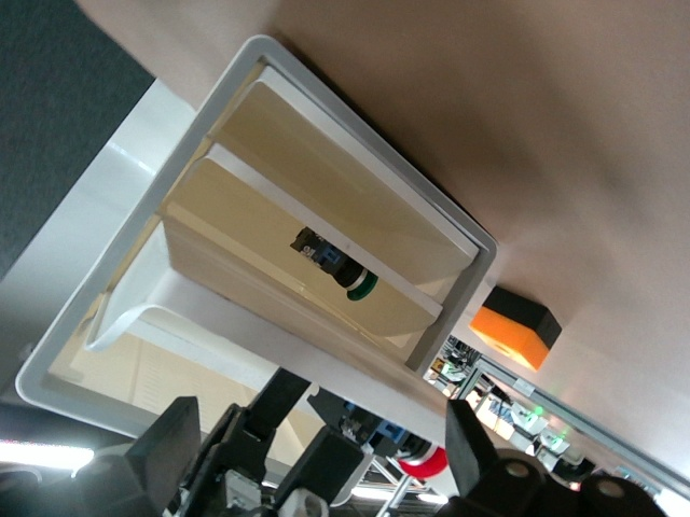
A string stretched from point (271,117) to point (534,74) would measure 0.213 metres.
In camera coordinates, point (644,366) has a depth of 0.457 metres.
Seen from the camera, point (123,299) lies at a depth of 0.202 metres.
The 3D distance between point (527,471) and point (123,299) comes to 0.186 metres.
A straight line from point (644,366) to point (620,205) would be 0.322 metres long.
